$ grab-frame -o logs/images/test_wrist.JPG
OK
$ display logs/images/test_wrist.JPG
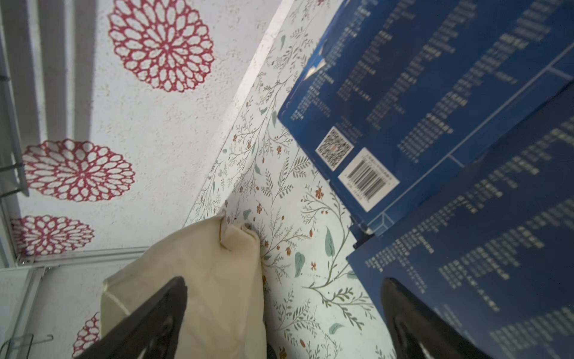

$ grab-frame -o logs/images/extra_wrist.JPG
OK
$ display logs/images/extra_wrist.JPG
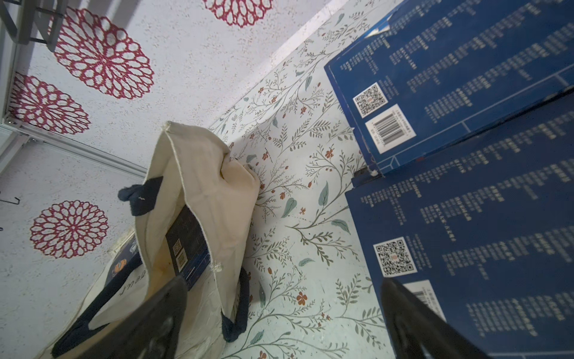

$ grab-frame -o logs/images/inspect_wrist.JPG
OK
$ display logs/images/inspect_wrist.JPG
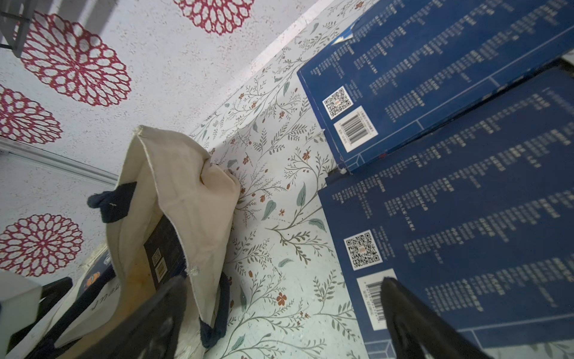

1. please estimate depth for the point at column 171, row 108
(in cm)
61
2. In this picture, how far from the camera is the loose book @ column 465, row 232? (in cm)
13
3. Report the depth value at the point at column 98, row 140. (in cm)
65
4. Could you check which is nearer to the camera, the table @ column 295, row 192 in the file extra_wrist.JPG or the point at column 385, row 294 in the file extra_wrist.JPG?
point at column 385, row 294 in the file extra_wrist.JPG
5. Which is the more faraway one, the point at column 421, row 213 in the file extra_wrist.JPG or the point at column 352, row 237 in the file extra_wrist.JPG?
point at column 352, row 237 in the file extra_wrist.JPG
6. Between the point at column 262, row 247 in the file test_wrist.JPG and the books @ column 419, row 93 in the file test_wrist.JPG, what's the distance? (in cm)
30
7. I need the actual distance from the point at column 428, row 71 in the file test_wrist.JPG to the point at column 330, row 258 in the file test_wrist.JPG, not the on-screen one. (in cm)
20
